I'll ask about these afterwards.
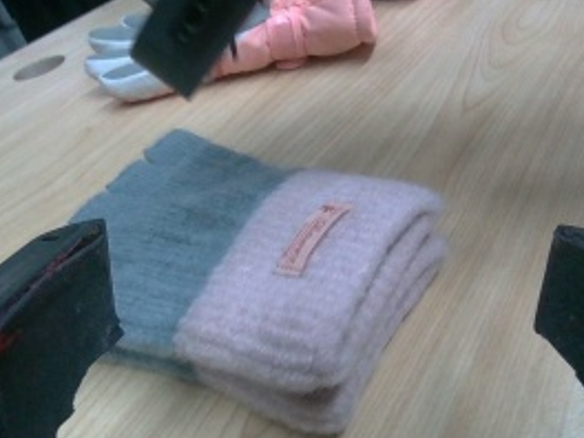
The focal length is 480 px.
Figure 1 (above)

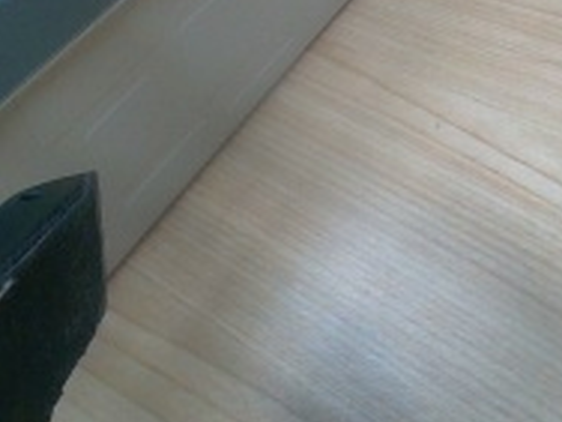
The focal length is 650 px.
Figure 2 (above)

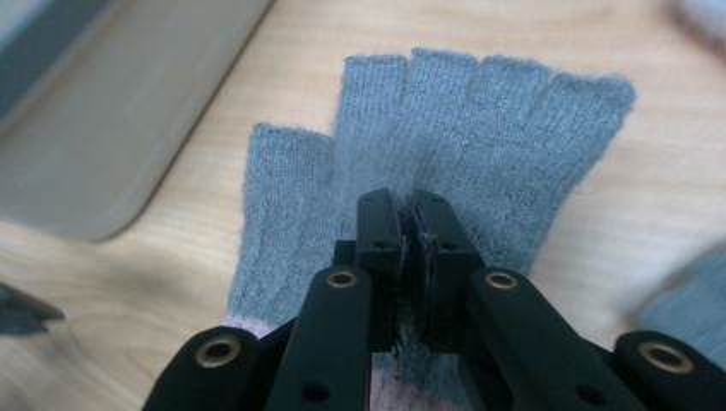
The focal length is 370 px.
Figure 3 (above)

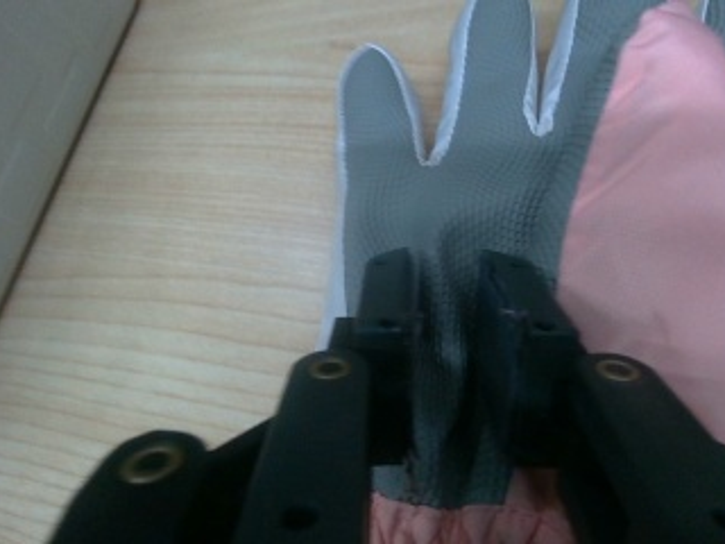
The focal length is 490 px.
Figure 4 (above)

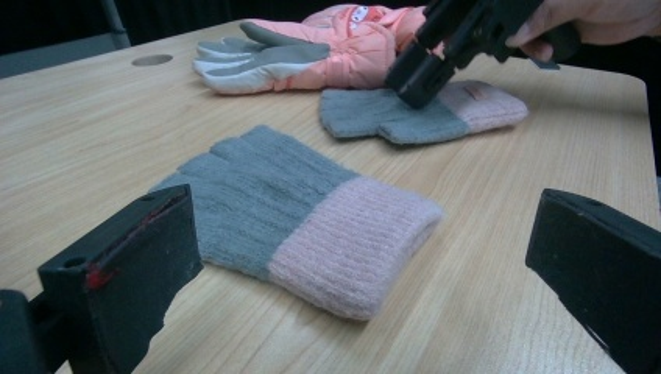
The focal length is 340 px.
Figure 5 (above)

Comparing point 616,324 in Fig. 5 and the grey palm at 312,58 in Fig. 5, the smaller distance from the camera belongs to point 616,324 in Fig. 5.
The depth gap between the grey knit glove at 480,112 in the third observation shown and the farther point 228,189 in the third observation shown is 52 millimeters.
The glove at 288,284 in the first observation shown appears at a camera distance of 133 millimeters.
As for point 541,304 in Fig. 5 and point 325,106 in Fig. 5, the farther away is point 325,106 in Fig. 5.
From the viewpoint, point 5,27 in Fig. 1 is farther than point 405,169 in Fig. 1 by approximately 1328 millimeters.
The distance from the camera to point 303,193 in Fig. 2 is 175 millimeters.
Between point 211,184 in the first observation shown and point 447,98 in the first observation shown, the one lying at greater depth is point 447,98 in the first observation shown.
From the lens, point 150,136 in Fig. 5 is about 271 millimeters away.
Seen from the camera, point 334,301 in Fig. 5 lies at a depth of 136 millimeters.
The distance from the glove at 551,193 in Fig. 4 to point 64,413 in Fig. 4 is 162 millimeters.
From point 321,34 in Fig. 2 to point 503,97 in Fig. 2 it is 61 millimeters.
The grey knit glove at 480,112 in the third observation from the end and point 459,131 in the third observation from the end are 11 millimeters apart.
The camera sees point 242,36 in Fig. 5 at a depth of 522 millimeters.
